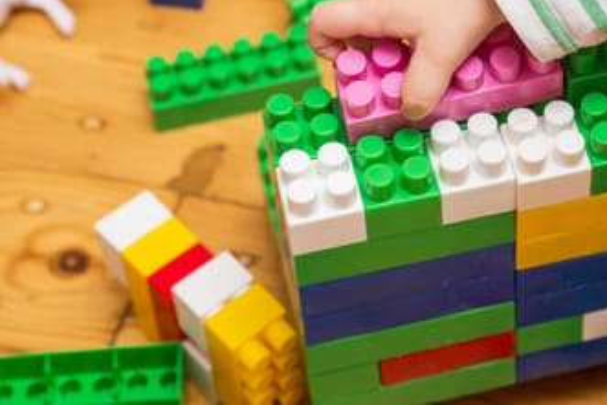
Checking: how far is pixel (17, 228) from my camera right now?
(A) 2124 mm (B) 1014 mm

B

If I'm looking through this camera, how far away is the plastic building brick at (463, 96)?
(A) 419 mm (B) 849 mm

B

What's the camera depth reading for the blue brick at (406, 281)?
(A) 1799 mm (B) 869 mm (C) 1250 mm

B

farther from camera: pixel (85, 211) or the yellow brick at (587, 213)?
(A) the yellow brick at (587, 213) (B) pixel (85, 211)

B

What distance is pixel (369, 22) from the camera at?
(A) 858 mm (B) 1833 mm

A

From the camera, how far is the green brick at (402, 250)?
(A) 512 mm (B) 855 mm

B

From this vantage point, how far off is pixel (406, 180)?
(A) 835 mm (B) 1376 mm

A

